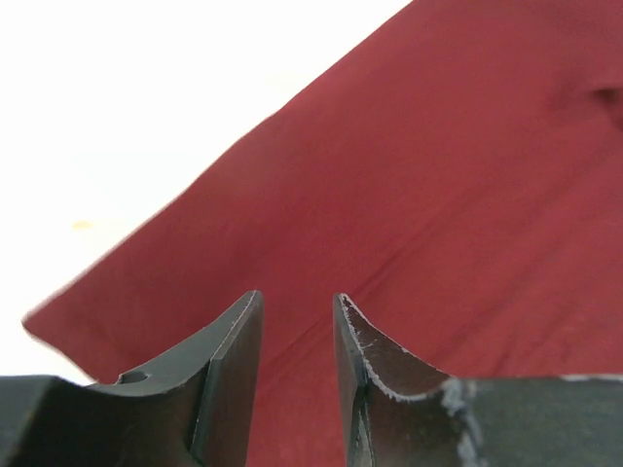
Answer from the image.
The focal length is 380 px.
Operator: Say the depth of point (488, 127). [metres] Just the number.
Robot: 0.241
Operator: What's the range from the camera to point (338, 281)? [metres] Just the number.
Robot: 0.232
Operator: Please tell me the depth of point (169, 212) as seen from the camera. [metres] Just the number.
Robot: 0.210
